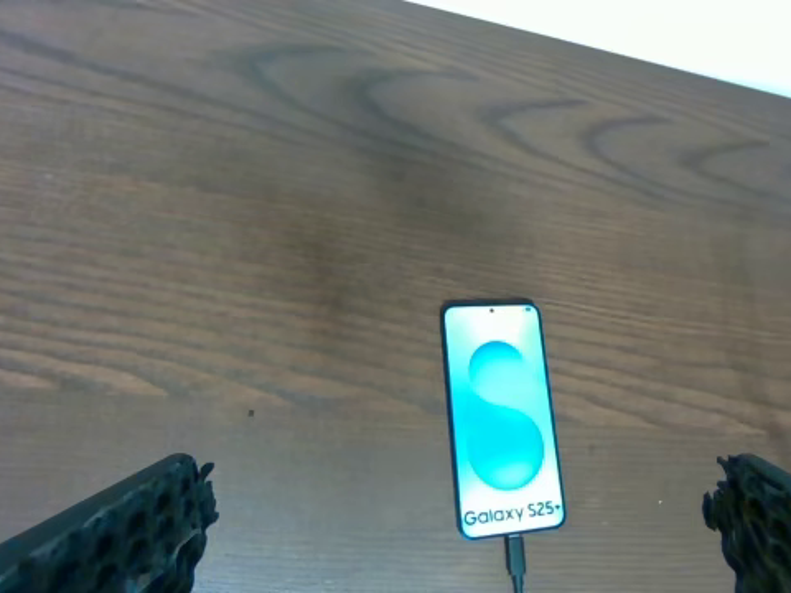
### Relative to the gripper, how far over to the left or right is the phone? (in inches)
right: 1.1

